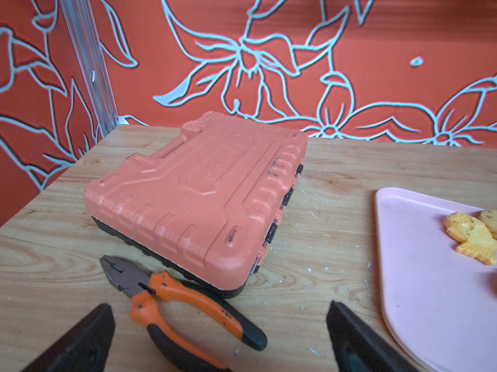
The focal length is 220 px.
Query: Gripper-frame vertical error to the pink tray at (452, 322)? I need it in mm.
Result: The gripper should go 89 millimeters down.
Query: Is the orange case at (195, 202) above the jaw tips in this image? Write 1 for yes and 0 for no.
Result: 1.
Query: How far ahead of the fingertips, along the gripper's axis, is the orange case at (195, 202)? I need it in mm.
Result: Approximately 125 millimeters.
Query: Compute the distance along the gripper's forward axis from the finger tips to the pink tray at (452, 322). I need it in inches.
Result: About 2.2 inches.
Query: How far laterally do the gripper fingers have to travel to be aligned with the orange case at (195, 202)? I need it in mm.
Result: 22 millimeters to the left, roughly.
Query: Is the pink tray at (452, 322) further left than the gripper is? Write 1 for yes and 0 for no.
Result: 0
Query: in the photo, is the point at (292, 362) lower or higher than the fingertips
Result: The point at (292, 362) is lower in the photo.
